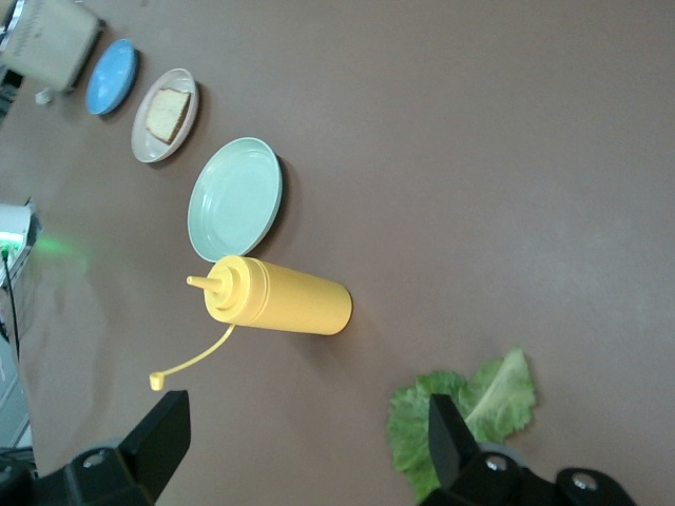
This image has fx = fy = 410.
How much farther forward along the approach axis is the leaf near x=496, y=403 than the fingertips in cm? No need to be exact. about 18 centimeters
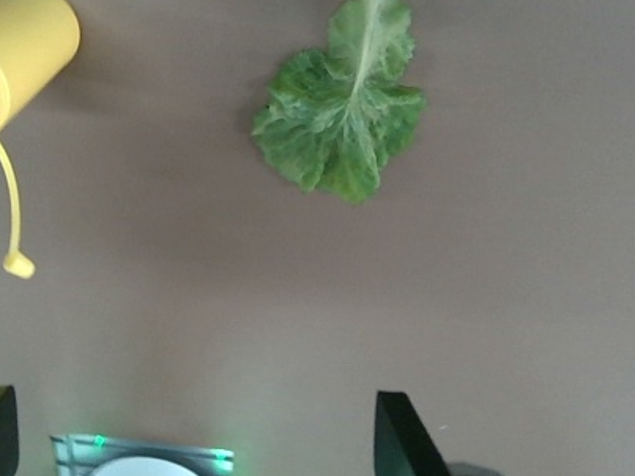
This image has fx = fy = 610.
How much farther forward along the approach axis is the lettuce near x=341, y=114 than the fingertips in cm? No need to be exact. about 30 centimeters
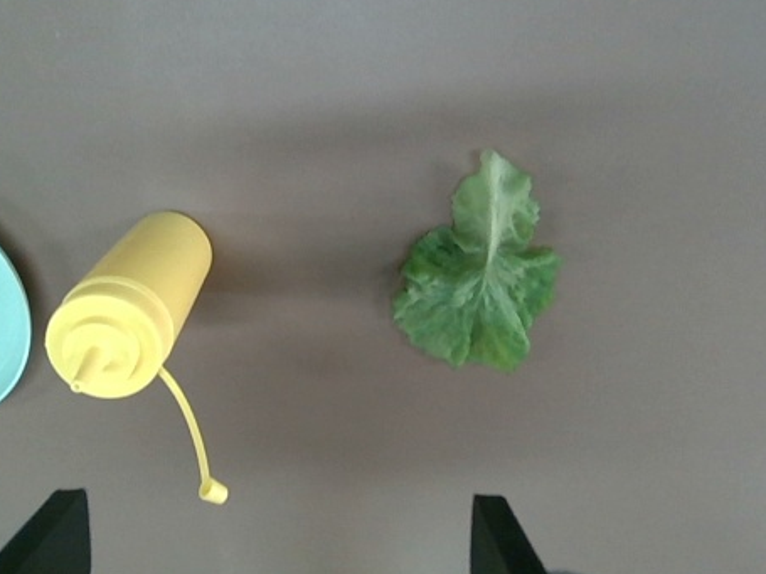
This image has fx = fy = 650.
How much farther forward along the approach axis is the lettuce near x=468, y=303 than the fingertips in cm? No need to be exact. about 33 centimeters
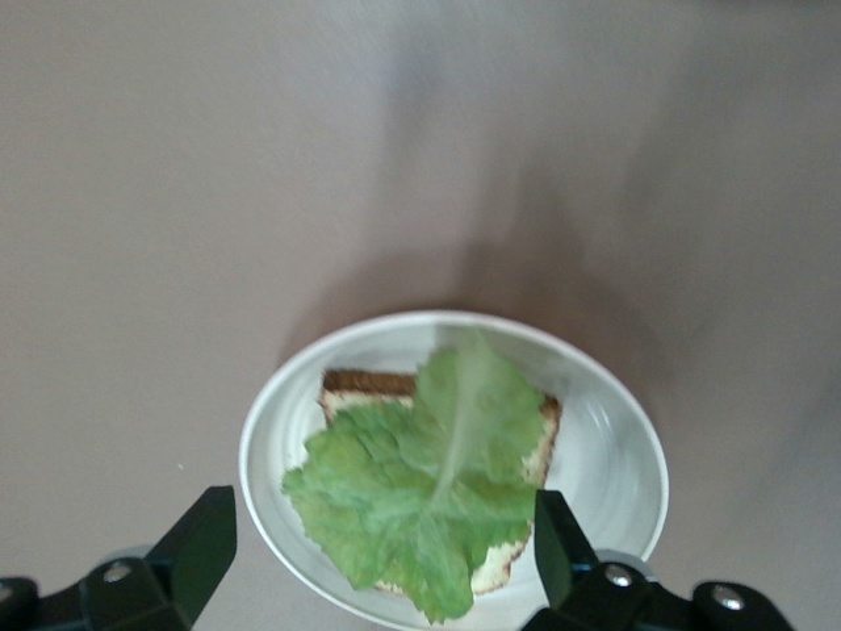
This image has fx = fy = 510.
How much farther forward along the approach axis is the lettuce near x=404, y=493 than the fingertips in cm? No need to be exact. about 4 centimeters
